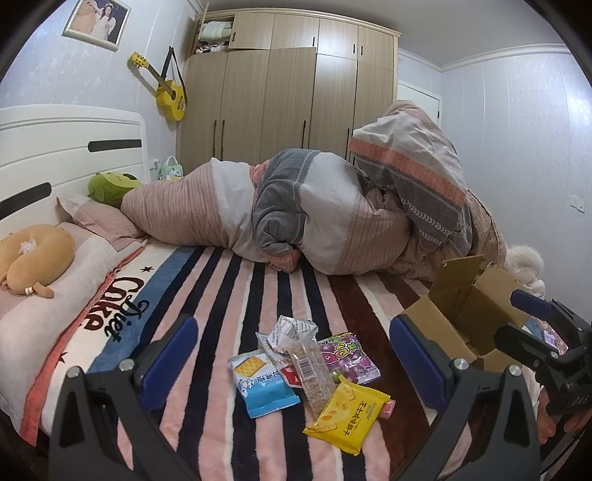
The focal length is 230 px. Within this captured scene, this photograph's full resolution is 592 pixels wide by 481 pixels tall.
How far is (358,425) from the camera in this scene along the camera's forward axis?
21.3 cm

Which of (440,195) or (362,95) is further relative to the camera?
(362,95)

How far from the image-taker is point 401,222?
1.709ft

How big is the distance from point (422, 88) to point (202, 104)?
2.66 m

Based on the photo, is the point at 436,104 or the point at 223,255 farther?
the point at 436,104

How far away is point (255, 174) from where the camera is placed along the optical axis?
69.3 cm

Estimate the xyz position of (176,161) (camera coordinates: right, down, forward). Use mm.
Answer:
(-1054, -789, 1723)

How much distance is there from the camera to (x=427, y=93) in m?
2.07

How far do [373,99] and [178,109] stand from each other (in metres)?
1.83

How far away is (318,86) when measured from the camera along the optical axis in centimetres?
167.7

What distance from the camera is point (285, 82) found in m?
1.66

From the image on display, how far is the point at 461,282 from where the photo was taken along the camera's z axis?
1.097ft

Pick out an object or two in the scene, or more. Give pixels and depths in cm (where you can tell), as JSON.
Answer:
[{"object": "green plush", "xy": [111, 187], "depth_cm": 63.6}, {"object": "open cardboard box", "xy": [466, 315], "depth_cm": 35.8}, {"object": "white headboard", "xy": [70, 148]}, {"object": "bundled striped duvet", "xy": [333, 215], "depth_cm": 50.4}, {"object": "clear cereal bar", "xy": [313, 377]}, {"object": "yellow cheese-biscuit pack", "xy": [347, 417], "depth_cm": 22.2}]

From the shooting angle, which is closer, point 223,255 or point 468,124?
point 223,255

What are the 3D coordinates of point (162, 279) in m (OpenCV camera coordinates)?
(-0.336, 0.076, 0.505)

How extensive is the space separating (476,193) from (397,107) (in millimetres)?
2153

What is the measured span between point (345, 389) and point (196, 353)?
0.808 ft

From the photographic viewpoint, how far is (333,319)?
437mm
